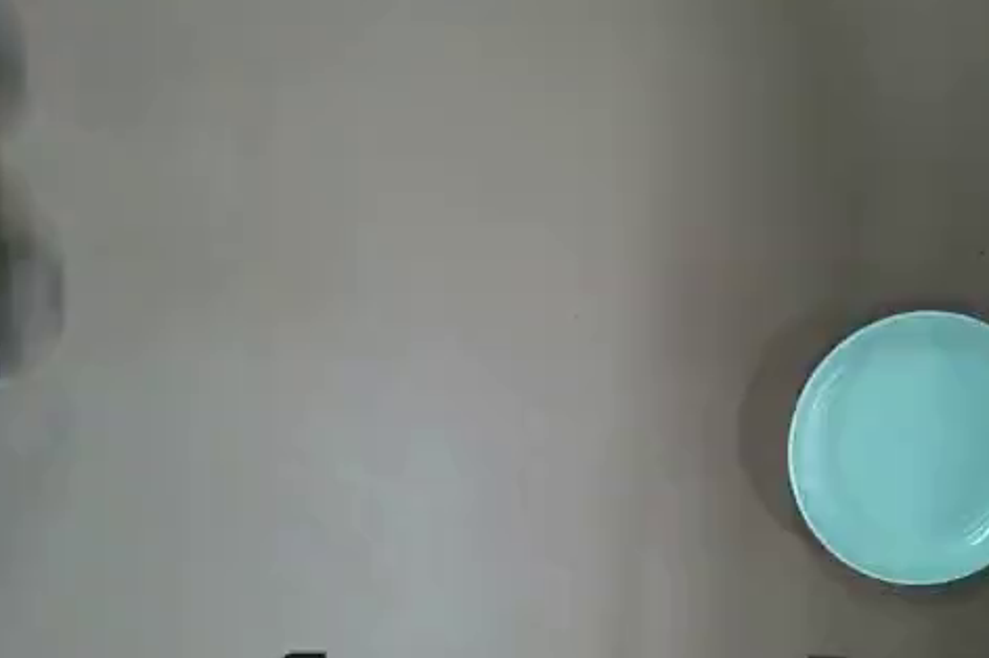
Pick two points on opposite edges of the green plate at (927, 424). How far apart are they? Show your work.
Real span ≈ 19.7 cm
Opposite edges: (908, 582), (938, 314)
Span in the image = sqrt((938 - 908)^2 + (582 - 314)^2) = 270 px
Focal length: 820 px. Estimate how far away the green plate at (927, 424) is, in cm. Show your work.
Distance = focal length * real span / span in the image = 820 * 19.7 / 270 = 59.8 cm
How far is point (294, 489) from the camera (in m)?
0.595
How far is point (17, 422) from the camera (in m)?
0.586
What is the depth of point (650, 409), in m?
0.595
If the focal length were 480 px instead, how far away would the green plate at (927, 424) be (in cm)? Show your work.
Distance = focal length * real span / span in the image = 480 * 19.7 / 270 = 35.0 cm
